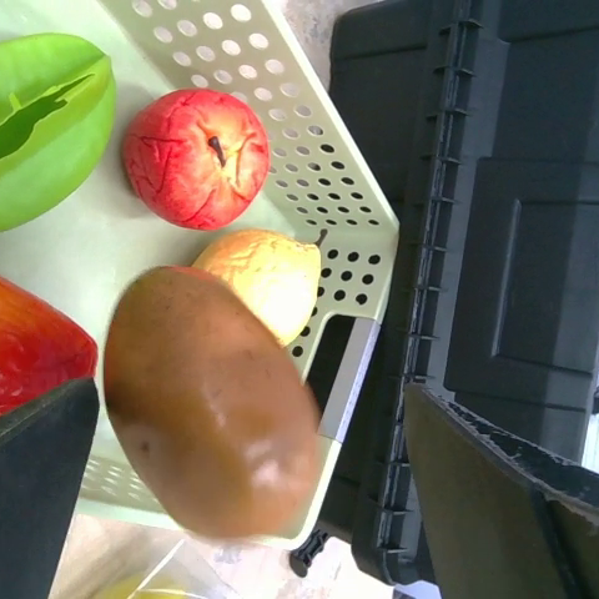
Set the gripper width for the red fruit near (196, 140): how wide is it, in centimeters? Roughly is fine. 6 cm
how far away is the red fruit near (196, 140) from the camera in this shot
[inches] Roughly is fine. 9 in
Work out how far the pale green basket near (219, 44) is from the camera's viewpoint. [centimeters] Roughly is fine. 25 cm
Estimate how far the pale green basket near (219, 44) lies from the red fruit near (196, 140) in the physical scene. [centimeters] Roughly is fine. 5 cm
